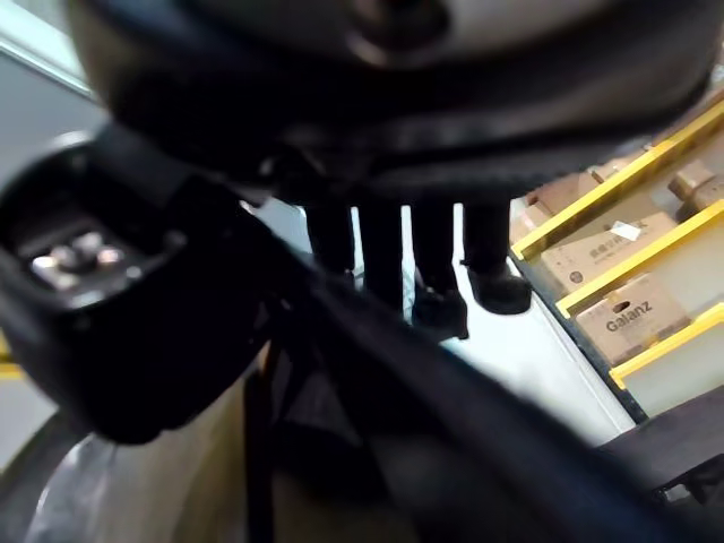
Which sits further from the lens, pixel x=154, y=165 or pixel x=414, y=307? pixel x=414, y=307
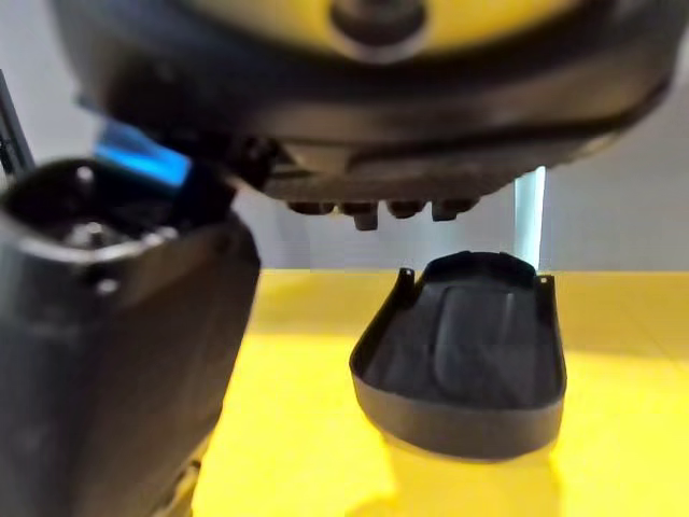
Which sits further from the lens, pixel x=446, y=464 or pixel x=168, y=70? pixel x=446, y=464
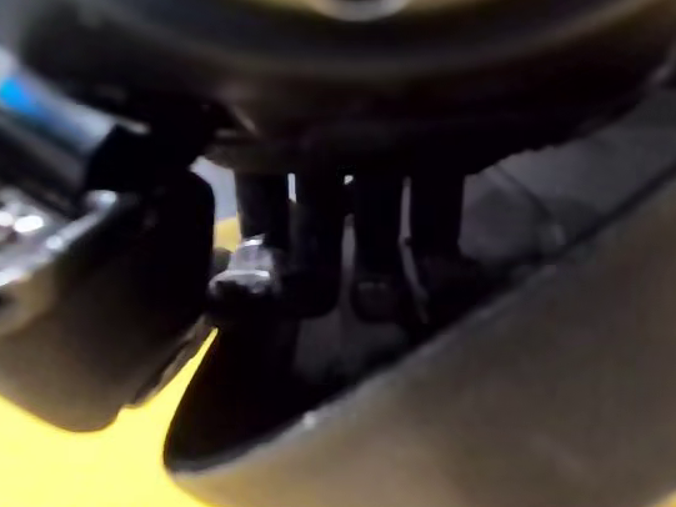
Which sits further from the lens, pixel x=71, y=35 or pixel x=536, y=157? pixel x=536, y=157
